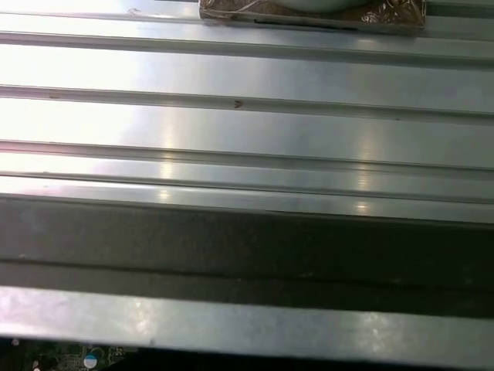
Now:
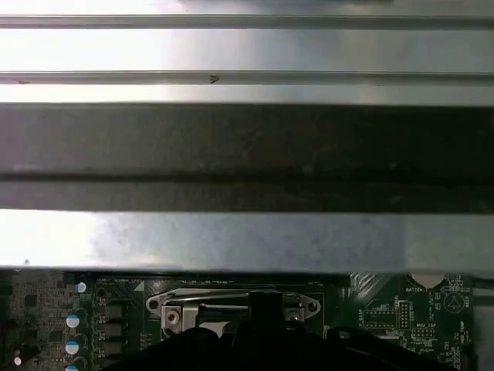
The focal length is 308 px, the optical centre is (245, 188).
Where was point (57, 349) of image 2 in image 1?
[74, 362]
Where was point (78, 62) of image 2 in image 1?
[105, 83]
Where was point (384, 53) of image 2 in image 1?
[397, 88]
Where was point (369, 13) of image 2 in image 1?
[384, 49]
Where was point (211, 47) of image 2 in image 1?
[233, 74]
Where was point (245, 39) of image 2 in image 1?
[266, 68]
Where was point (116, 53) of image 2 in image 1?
[142, 76]
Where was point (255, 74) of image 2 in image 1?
[274, 102]
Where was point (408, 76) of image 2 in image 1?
[420, 109]
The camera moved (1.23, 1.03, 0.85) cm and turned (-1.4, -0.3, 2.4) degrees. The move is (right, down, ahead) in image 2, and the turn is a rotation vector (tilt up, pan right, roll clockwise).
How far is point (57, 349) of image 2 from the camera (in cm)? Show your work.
Match in image 1: (74, 362)
Lens distortion: small
With the camera's turn undone = (74, 362) rotated by (1.4, 0.3, -2.4) degrees = (86, 359)
Shift in x = 86 - 57 = 29 px
Pixels from centre = 86 - 245 = -159 px
Depth = (focal length * move right - pixels from centre * move ahead) / shift = (308 * 1.23 - (-159) * 0.85) / 29 = (378.84 - (-135.15)) / 29 = 513.99 / 29 = 17.7 cm
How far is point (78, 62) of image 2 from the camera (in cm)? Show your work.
Match in image 1: (105, 83)
Lens distortion: small
With the camera's turn undone = (105, 83) rotated by (1.4, 0.3, -2.4) degrees = (101, 81)
Shift in x = 101 - 78 = 23 px
Pixels from centre = 101 - 245 = -144 px
Depth = (focal length * move right - pixels from centre * move ahead) / shift = (308 * 1.23 - (-144) * 0.85) / 23 = (378.84 - (-122.4)) / 23 = 501.24 / 23 = 21.8 cm
